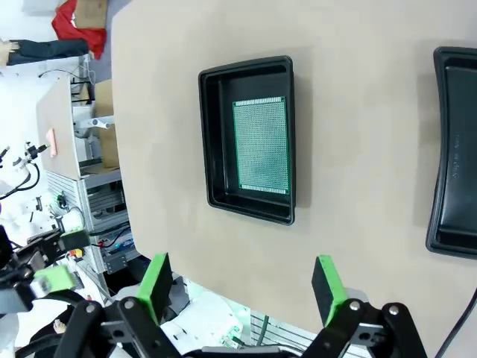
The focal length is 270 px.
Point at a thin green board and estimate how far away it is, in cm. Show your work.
Position in the image: (261, 117)
Edges: (258, 98), (263, 191)
Size in pixels = sqrt((263 - 258)^2 + (191 - 98)^2) = 93 px
Physical size ≈ 12.0 cm
Distance = focal length * physical size / size in pixels = 270 * 12.0 / 93 = 34.8 cm
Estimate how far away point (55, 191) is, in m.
1.745
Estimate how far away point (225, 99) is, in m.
0.353
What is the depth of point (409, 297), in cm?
25.3
